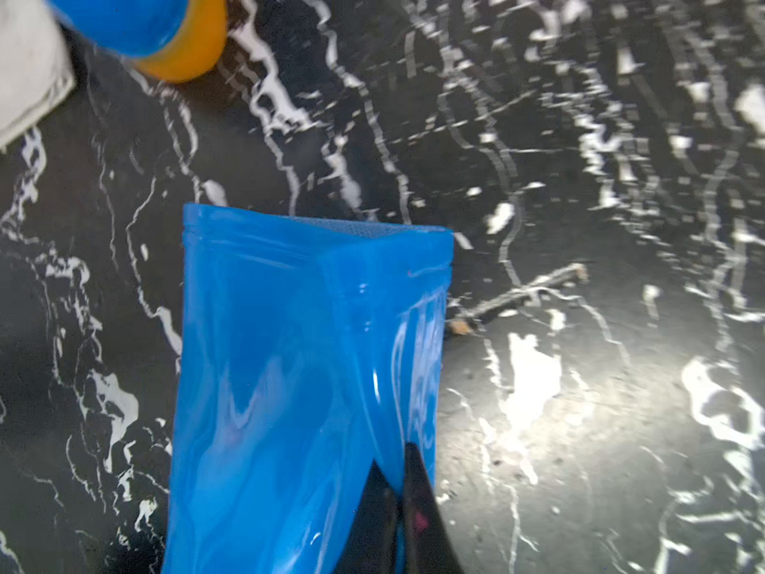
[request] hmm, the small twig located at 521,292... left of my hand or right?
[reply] right
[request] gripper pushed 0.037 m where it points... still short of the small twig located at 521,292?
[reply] yep
